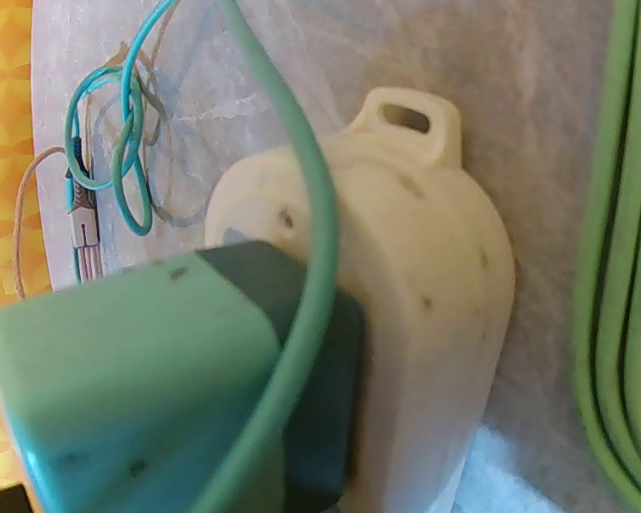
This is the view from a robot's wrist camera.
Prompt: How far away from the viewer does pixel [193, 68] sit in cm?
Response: The distance from the camera to pixel [193, 68] comes out to 17 cm.

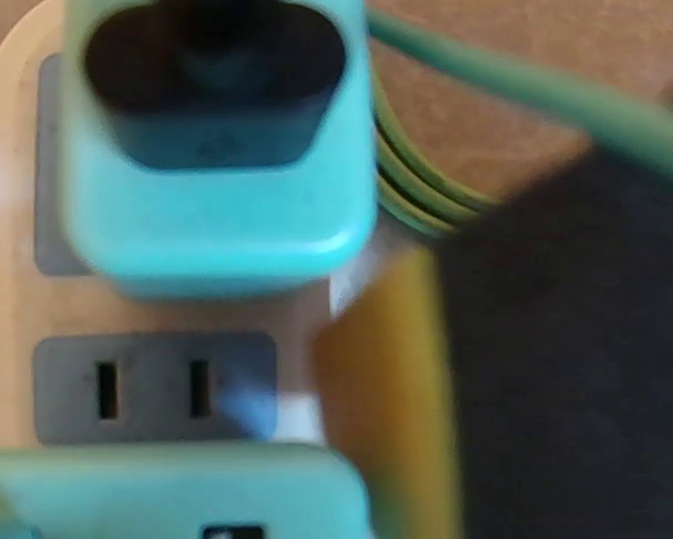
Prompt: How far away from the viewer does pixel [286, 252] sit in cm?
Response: The distance from the camera to pixel [286, 252] comes out to 7 cm.

